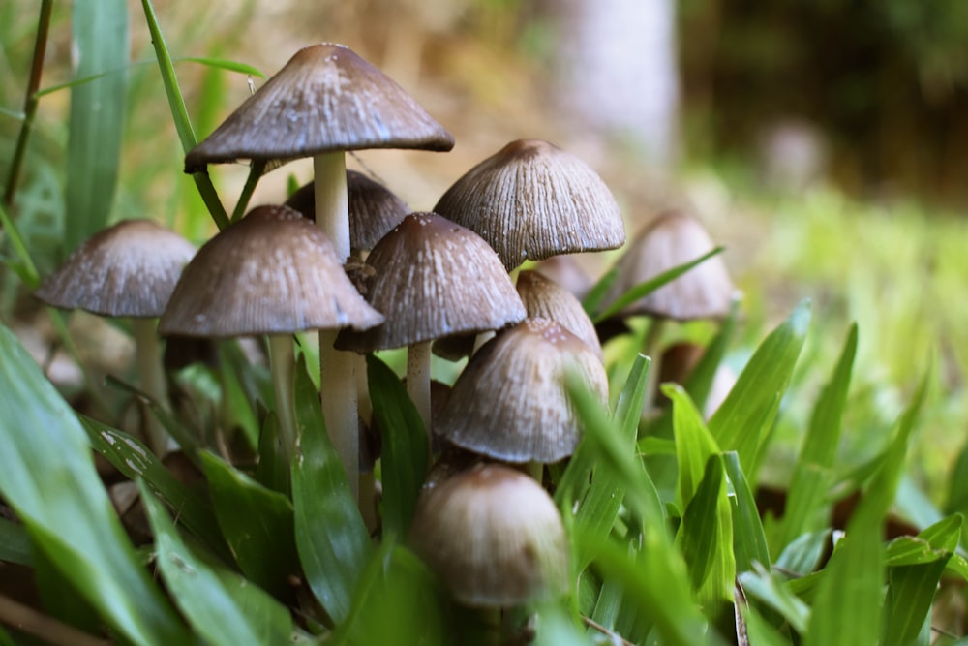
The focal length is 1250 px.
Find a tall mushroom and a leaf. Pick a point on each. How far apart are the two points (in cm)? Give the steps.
Tall mushroom: pixel (324, 133), depth ≈ 21.6 cm
Leaf: pixel (325, 509), depth ≈ 23.4 cm
Difference across the image ≈ 6.8 cm
Depth difference = 23.4 − 21.6 = 1.8 cm
Distance = √(difference across the image² + depth difference²) = √(6.8² + 1.8²) = 7.0 cm
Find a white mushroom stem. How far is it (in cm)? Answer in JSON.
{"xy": [327, 354], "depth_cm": 24.5}
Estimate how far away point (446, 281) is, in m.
0.226
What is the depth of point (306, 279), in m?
0.214
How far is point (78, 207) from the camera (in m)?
0.326
